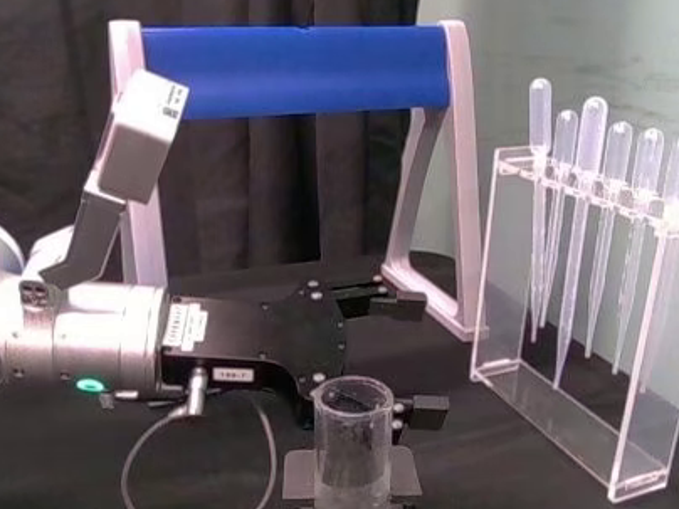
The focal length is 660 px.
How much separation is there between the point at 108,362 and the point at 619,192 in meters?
0.311

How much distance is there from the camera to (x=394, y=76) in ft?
1.825

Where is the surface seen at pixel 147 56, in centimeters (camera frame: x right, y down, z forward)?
(-14.2, -14.6, 47.7)

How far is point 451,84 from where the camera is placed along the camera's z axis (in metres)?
0.577

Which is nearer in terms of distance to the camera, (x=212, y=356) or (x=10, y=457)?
(x=212, y=356)

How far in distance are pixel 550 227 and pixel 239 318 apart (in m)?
0.248

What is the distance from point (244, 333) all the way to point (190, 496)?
0.137m

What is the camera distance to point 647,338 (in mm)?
383

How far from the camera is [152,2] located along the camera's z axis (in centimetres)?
110.7

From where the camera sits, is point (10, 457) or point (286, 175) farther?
point (286, 175)

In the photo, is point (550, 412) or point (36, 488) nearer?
point (36, 488)

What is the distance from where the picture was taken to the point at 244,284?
2.371 feet

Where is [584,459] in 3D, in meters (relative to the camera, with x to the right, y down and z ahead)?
(0.163, 0.137, 0.452)

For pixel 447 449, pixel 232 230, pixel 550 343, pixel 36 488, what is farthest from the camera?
pixel 232 230

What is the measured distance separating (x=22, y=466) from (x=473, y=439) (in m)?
0.311

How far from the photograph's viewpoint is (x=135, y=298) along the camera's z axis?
0.348m

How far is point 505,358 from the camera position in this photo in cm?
55.8

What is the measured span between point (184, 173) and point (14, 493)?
30.05 inches

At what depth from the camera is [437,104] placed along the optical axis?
1.906 ft

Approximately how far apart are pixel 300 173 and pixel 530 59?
408 mm

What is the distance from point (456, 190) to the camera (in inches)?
23.61

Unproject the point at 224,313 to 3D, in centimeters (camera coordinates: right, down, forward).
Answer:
(-6.3, 3.2, 36.1)

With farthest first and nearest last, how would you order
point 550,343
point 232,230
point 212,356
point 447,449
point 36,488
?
point 232,230, point 550,343, point 447,449, point 36,488, point 212,356
